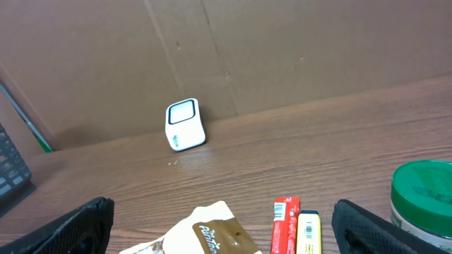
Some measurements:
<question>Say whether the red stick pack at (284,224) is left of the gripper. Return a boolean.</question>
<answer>false</answer>
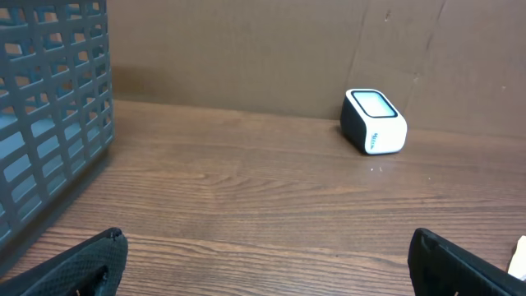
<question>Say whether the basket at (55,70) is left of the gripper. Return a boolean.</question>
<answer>true</answer>
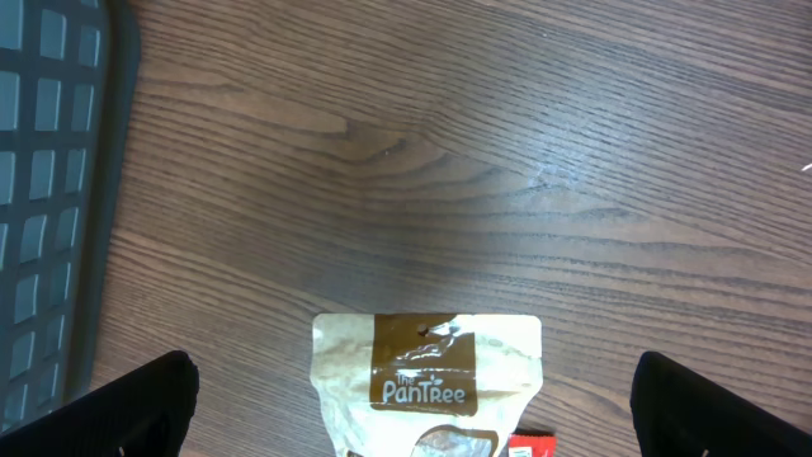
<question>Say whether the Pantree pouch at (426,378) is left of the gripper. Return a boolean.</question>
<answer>false</answer>
